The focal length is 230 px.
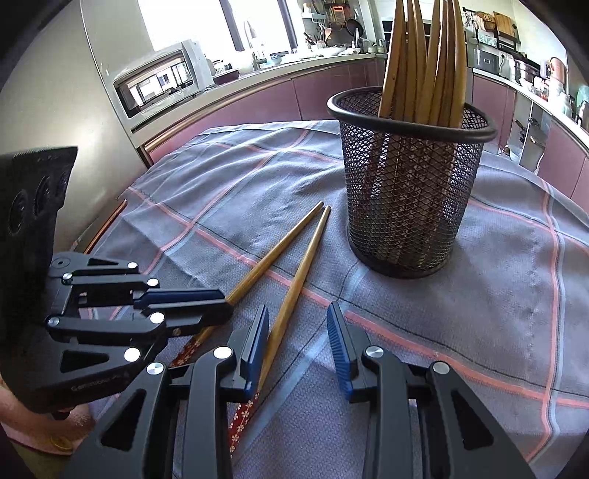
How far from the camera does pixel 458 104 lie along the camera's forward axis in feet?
0.267

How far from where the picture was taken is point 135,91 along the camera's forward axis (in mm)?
471

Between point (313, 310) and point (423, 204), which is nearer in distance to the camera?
point (423, 204)

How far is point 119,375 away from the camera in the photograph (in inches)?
2.49

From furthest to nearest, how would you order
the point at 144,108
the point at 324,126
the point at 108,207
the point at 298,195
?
the point at 144,108, the point at 108,207, the point at 324,126, the point at 298,195

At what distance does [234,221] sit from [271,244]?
0.051 metres

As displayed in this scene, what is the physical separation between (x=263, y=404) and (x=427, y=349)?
3.69 inches

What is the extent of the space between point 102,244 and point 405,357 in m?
0.390

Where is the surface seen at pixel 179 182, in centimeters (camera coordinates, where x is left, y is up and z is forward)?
(17.3, 10.8, 29.1)

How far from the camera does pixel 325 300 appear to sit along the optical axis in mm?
136

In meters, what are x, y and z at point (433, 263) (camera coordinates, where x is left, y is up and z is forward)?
(-0.087, -0.005, 0.124)

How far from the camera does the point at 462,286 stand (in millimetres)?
115

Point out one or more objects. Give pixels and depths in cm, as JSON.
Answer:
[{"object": "holder", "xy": [409, 192], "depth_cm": 8.9}, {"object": "microwave", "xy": [158, 85], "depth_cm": 52.1}]

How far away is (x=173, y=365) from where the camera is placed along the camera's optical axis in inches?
4.85

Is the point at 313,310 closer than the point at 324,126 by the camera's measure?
Yes

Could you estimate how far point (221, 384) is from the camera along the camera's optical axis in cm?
6.6

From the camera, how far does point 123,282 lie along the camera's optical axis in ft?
0.362

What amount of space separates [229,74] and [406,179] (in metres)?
1.080
